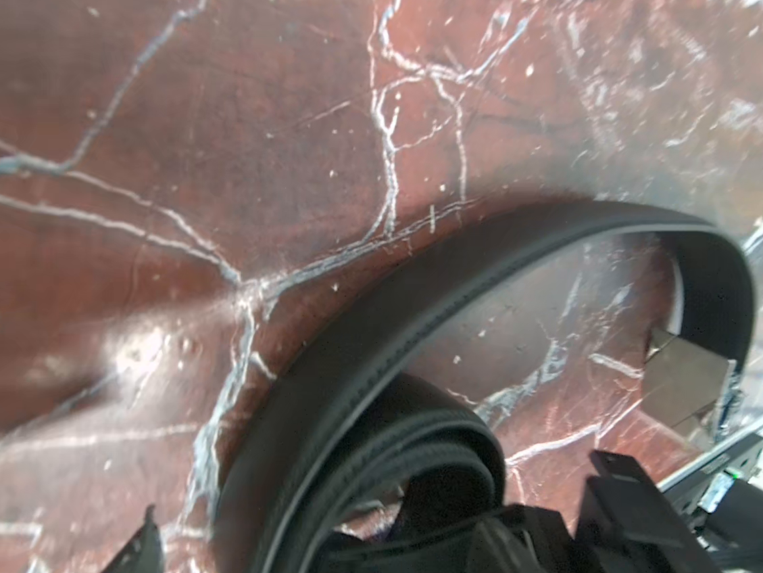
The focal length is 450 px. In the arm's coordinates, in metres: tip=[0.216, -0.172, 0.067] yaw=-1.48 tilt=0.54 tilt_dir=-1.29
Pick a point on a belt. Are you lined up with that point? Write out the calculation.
Belt: at (315, 463)
Where the gripper would land: (228, 403)
Gap right in the picture ~ 0.014 m
Gap up in the picture ~ -0.007 m
Picture right, in the arm's axes = (cos(yaw), sin(yaw)) = (cos(-1.48), sin(-1.48)) = (0.091, -0.996)
Picture up, in the arm's axes = (-sin(yaw), cos(yaw)) = (0.996, 0.091)
Move = gap right * picture right + gap up * picture up = 0.014 * (0.091, -0.996) + (-0.007) * (0.996, 0.091) = (-0.006, -0.015) m
New position = tip + move = (0.216, -0.172) + (-0.006, -0.015) = (0.210, -0.187) m
Length of the move = sqrt((-0.006)**2 + (-0.015)**2) = 0.016 m
Lined up (within 0.02 m)? 0.016 < 0.02, so yes
